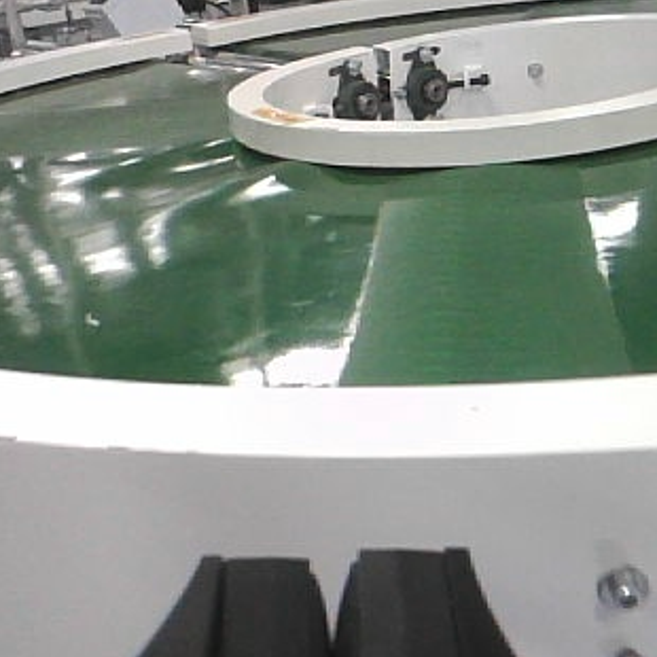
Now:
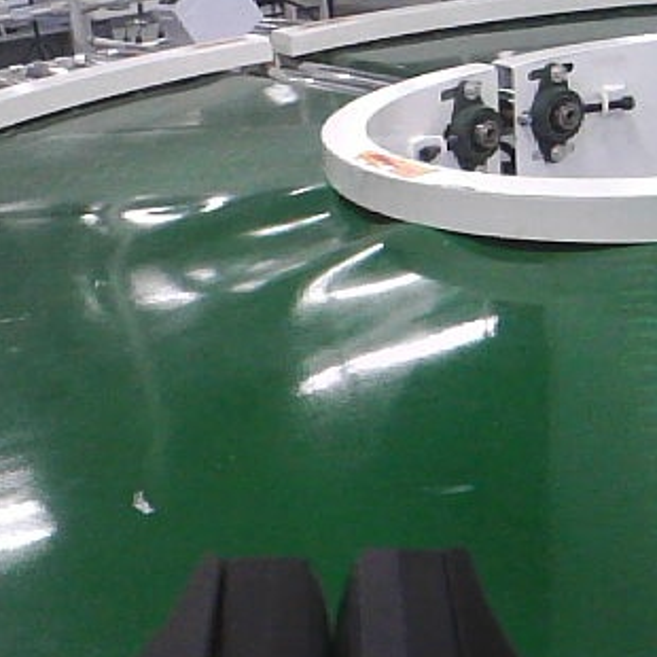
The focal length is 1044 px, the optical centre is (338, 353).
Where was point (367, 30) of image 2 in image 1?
[276, 24]
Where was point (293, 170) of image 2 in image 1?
[207, 130]
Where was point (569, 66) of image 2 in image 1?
[435, 49]
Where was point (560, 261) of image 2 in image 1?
[399, 180]
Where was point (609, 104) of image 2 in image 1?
[469, 81]
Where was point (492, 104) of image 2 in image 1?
[372, 80]
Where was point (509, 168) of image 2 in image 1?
hidden
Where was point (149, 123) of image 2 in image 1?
[84, 101]
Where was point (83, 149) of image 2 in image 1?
[28, 121]
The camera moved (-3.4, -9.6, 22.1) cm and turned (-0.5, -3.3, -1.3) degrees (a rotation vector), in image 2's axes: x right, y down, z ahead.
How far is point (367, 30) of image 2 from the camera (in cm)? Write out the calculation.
In image 1: (276, 24)
Lens distortion: small
Without the rotation = (276, 24) rotated by (0.5, 3.3, 1.3) degrees = (344, 14)
Parallax in x = 344 - 367 = -23 px
Pixels from centre = 344 - 338 = 6 px
Depth = (focal length · move right - pixels from centre · move ahead) / parallax = (1044 · (-3.4) - 6 · 22.1) / (-23) = (-3549.6 - 132.6) / (-23) = -3682.2 / (-23) = 160.1 cm
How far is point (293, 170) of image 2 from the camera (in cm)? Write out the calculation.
In image 1: (207, 130)
Lens distortion: small
Without the rotation = (207, 130) rotated by (0.5, 3.3, 1.3) degrees = (273, 119)
Parallax in y = 119 - 170 = -51 px
Pixels from centre = 119 - 353 = -234 px
Depth = (focal length · move down - pixels from centre · move ahead) / parallax = (1044 · (-9.6) - (-234) · 22.1) / (-51) = (-10022.4 - (-5171.4)) / (-51) = -4851 / (-51) = 95.1 cm
